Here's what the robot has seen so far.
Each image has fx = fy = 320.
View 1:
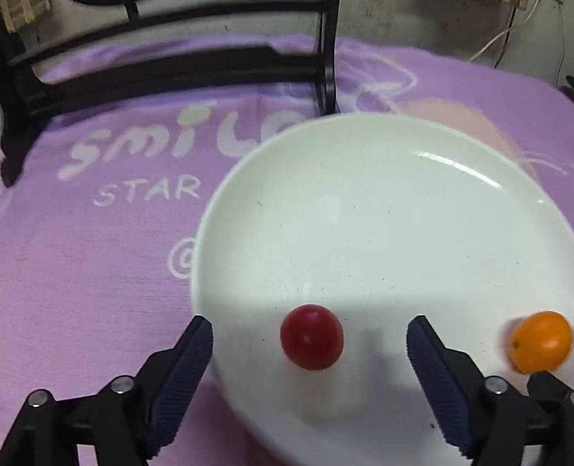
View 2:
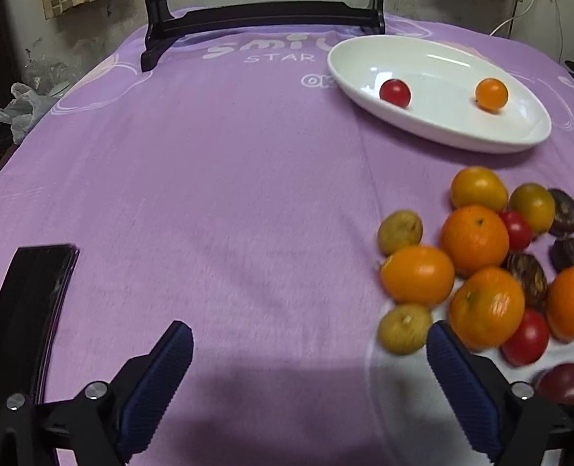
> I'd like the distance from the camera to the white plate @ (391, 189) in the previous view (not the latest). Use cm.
21.9 cm
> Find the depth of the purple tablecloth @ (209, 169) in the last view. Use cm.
23.8 cm
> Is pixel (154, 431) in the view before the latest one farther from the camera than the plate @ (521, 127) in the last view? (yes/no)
No
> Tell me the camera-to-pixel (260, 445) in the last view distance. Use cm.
12.4 cm
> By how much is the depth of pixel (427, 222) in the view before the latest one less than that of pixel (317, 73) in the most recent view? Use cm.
12.7 cm
